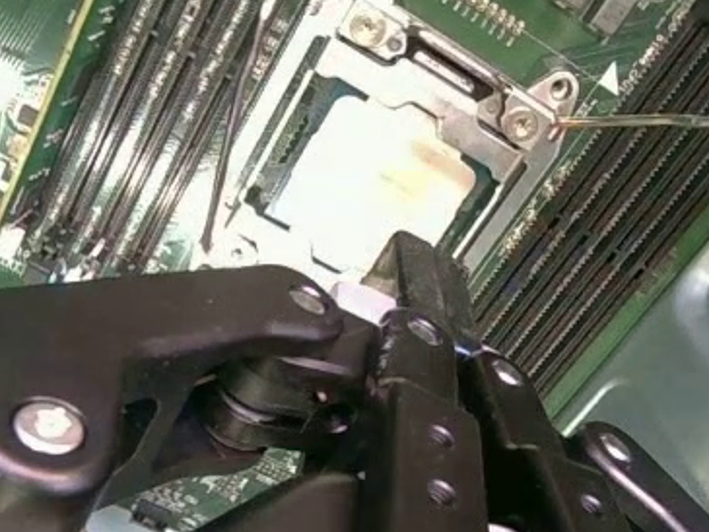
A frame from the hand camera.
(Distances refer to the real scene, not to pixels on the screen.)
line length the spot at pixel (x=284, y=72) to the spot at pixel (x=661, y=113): 10 centimeters
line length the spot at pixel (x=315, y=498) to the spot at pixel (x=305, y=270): 14 centimeters
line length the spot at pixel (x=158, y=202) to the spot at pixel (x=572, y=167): 11 centimeters
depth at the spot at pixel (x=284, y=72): 20 centimeters
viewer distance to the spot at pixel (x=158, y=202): 22 centimeters
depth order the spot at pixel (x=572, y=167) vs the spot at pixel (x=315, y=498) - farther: the spot at pixel (x=572, y=167)
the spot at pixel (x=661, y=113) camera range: 21 centimeters
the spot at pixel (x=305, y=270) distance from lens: 22 centimeters
